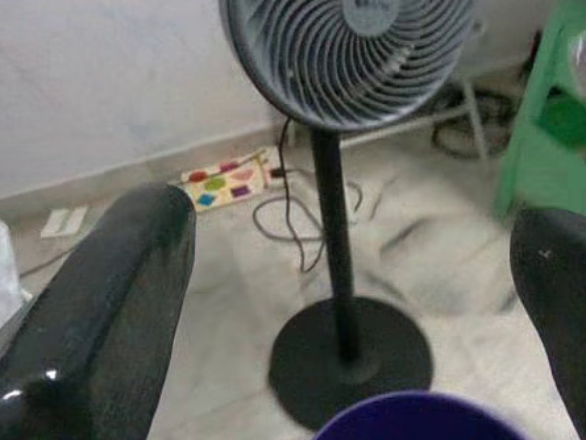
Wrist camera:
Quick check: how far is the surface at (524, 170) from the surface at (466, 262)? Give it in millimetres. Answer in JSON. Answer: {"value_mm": 229}
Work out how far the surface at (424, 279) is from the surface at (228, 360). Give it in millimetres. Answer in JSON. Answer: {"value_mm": 418}
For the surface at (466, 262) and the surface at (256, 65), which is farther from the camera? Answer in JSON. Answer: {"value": "surface at (466, 262)"}
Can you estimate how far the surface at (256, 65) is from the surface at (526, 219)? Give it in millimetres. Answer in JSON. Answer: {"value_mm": 427}
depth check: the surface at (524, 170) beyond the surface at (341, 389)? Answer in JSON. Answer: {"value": true}
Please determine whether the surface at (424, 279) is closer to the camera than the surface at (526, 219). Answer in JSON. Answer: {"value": false}
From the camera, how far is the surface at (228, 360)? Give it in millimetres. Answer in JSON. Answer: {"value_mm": 1006}
